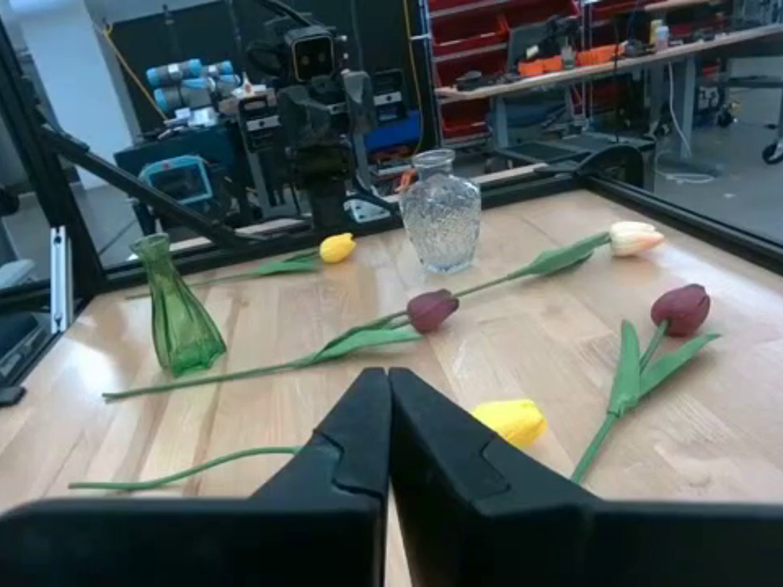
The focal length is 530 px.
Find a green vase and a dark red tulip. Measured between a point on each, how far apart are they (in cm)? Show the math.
Green vase: at (186, 339), depth ≈ 49.8 cm
Dark red tulip: at (429, 308), depth ≈ 47.0 cm
Gap in the image plane ≈ 22.7 cm
Depth gap = 49.8 − 47.0 = 2.8 cm
Distance = √(gap in the image plane² + depth gap²) = √(22.7² + 2.8²) = 22.9 cm
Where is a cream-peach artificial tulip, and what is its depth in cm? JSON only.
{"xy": [637, 237], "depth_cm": 51.6}
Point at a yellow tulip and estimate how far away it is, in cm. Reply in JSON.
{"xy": [513, 416], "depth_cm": 30.7}
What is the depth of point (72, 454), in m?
0.420
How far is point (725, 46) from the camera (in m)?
2.951
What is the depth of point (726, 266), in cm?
47.3
